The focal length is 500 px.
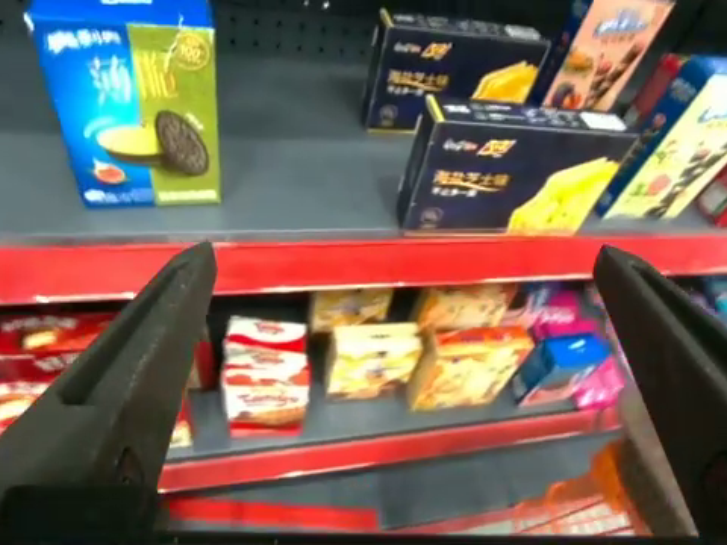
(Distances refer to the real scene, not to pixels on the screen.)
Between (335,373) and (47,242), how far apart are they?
393mm

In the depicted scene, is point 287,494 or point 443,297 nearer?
point 443,297

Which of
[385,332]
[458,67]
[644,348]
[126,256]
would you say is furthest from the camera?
[385,332]

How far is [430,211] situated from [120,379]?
0.979 ft

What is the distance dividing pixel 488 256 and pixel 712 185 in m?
0.24

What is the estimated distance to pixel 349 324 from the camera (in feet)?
2.27

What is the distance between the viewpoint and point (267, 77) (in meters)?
0.48

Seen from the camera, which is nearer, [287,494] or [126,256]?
[126,256]

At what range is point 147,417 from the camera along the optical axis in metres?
0.09

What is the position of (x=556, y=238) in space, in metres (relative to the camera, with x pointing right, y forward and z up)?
(0.157, 0.404, 0.028)

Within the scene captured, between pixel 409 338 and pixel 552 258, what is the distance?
0.26m

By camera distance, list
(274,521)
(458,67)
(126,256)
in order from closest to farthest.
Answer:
(126,256) → (458,67) → (274,521)

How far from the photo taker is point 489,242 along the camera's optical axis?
1.276 ft

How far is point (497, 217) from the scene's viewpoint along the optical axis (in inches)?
14.72

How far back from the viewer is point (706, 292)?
0.84m

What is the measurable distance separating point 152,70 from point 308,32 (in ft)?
0.87

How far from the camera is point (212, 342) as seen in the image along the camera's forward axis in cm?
64.0

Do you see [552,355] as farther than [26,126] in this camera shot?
Yes

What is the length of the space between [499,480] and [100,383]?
1101 mm

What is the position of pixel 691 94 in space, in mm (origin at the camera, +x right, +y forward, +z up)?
(233, 348, 126)

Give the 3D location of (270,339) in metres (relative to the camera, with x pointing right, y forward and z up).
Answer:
(-0.112, 0.598, -0.081)

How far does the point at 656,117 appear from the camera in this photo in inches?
14.75

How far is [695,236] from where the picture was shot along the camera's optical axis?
44.5 cm
